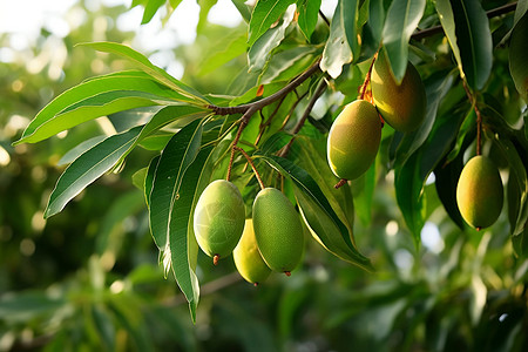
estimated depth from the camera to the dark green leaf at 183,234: 1.20 m
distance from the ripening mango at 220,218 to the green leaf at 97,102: 0.21 m
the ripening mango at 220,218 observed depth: 1.12 m
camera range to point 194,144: 1.22 m
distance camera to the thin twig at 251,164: 1.23 m
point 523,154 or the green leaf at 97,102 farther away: point 523,154
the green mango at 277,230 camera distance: 1.13 m
